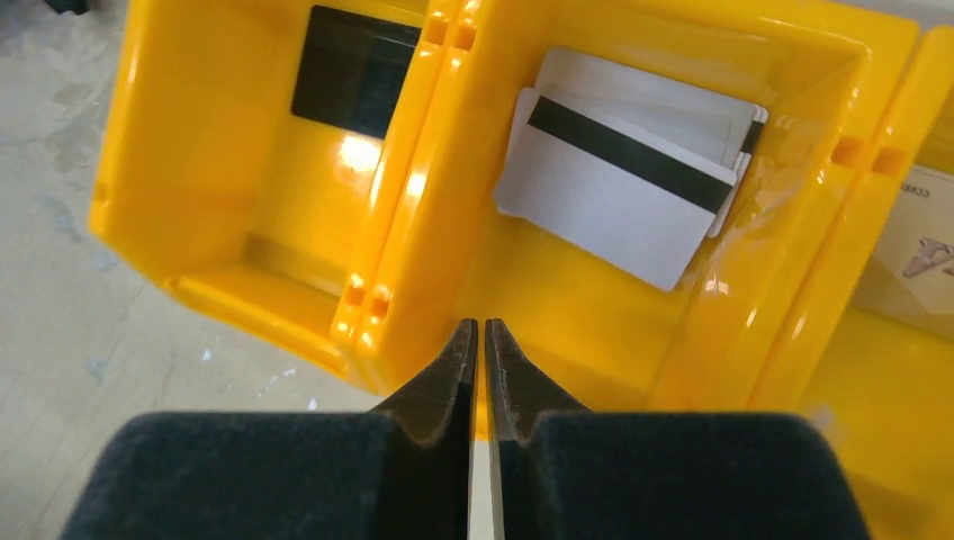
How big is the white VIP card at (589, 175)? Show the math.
True span ≈ 8.9 cm
Opposite edges: (512, 137), (705, 234)
Apparent span = √((705 - 512)² + (234 - 137)²) = 216 px
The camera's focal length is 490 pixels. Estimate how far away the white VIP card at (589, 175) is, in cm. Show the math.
Distance from the camera = focal length × true span / apparent span = 490 × 8.9 / 216 = 20.2 cm
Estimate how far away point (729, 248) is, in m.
0.182
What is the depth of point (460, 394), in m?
0.089
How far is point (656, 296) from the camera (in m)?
0.214
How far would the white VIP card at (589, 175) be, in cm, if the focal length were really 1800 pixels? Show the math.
Distance from the camera = focal length × true span / apparent span = 1800 × 8.9 / 216 = 74.2 cm
